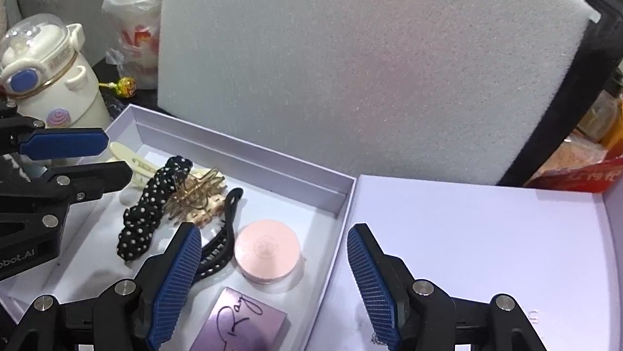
Is the width of the round pink compact shorter than 7 cm?

yep

Toward the purple palette in the image: is the black hair clip moved up or down?

down

Which 3D move takes the round pink compact at column 266, row 249 to the black hair clip at column 220, row 240, stated as camera left/right, up/down and forward/back distances? (in centimeters) Positive means right and down and forward.

[-3.7, -0.4, +1.0]

